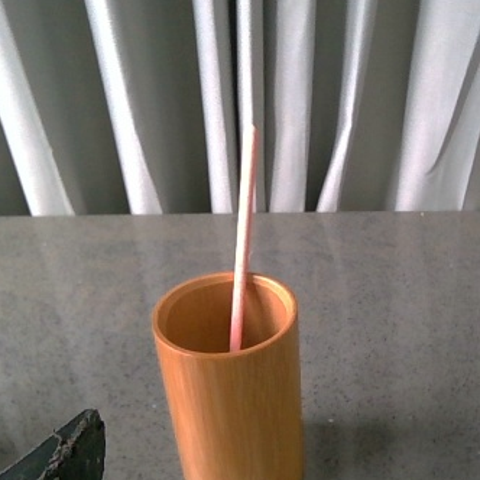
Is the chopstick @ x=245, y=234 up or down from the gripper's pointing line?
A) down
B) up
A
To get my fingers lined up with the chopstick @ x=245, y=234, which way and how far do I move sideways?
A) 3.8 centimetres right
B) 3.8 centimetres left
B
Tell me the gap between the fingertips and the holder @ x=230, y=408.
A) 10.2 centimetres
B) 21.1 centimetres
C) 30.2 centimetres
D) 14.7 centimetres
B
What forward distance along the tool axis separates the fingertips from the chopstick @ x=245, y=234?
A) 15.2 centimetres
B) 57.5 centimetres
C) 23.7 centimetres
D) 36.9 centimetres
C
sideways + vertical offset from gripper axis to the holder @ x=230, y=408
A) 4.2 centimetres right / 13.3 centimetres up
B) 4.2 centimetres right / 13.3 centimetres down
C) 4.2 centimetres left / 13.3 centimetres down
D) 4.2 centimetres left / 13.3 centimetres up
C
